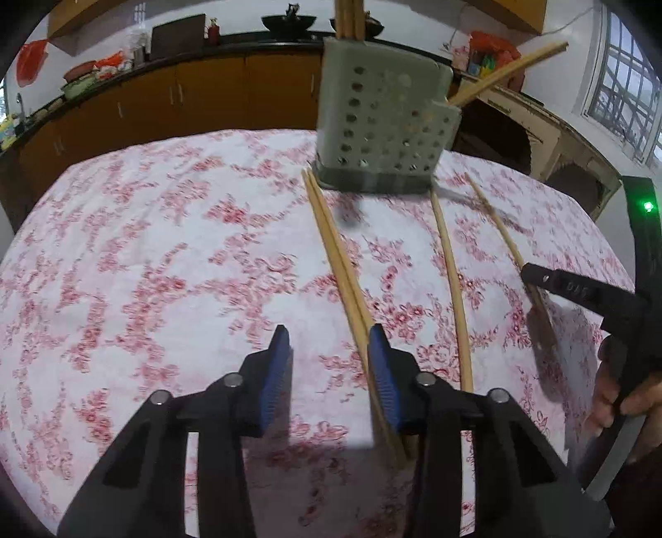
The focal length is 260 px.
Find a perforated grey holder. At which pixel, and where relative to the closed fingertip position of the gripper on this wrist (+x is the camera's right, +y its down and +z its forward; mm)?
[385,128], offset (48, -156, 61)

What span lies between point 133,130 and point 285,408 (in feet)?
5.524

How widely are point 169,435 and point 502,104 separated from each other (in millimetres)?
1311

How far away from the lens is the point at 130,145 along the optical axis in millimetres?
1050

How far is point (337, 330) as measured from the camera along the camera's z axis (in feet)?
0.485

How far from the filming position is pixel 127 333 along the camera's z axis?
0.122 m

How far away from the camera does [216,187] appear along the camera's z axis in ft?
0.734

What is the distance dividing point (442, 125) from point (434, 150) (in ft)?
0.097

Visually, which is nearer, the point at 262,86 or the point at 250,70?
the point at 250,70

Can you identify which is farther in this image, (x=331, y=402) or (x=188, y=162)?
(x=188, y=162)

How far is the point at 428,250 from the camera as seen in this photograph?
20.1 cm

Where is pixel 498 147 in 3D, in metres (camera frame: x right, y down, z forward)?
(0.933, -0.679, 1.058)

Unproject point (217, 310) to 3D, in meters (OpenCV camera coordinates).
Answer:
(-0.069, 0.025, 0.145)

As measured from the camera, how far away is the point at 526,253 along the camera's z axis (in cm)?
22.4

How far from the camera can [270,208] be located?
0.210m

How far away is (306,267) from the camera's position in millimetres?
175

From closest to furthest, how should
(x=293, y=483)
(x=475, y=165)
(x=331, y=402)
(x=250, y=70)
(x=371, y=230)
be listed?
(x=293, y=483) → (x=331, y=402) → (x=371, y=230) → (x=475, y=165) → (x=250, y=70)

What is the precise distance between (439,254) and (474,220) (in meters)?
0.090
